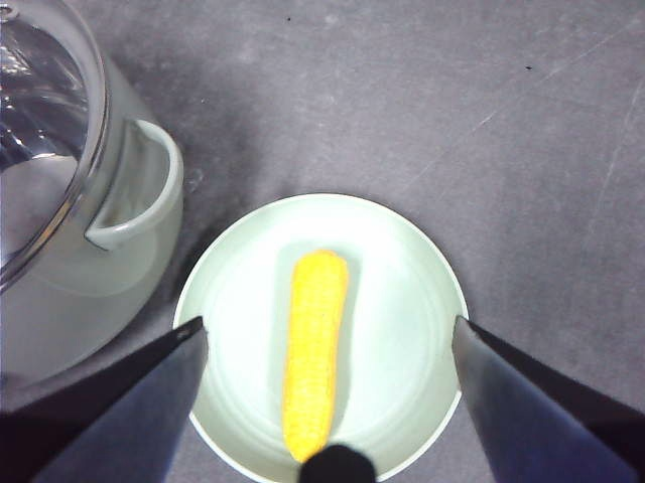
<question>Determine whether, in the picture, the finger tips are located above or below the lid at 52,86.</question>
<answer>Below.</answer>
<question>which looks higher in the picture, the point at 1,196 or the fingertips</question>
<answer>The point at 1,196.</answer>
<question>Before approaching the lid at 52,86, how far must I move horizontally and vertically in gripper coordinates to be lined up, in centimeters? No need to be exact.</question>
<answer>20 cm to the left, 6 cm up.</answer>
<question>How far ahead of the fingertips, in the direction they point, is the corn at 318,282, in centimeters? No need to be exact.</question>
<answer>Around 16 cm.</answer>
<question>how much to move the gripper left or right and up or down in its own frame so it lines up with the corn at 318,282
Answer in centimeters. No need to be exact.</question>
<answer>1 cm to the left, 6 cm down.</answer>
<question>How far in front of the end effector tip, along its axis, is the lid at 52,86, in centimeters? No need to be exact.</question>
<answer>Around 23 cm.</answer>
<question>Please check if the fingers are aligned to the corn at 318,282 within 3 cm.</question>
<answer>Nope.</answer>
